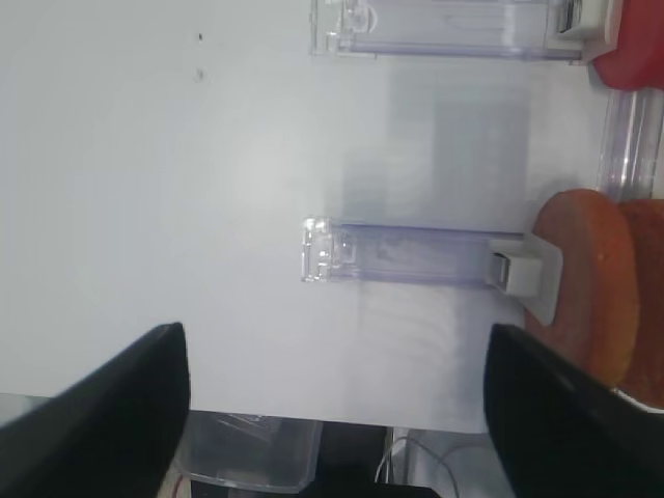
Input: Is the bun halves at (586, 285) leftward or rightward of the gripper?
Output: right
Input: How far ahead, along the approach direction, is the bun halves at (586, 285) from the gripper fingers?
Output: 3.3 in or so.
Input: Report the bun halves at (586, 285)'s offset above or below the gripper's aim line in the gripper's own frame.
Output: Move the gripper 1.2 in down.
